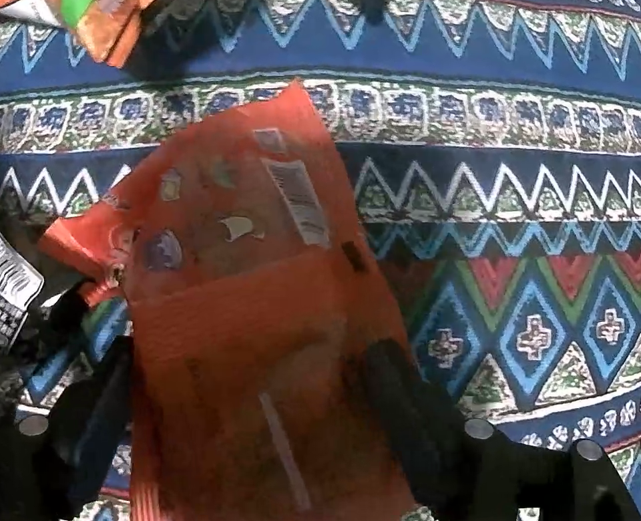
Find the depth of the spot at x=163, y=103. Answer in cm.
14.2 cm
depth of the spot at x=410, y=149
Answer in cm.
14.6 cm
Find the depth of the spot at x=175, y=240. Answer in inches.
4.4 in
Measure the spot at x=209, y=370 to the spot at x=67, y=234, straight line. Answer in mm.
61 mm
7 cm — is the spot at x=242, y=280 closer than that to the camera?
no
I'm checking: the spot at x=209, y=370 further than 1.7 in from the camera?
yes
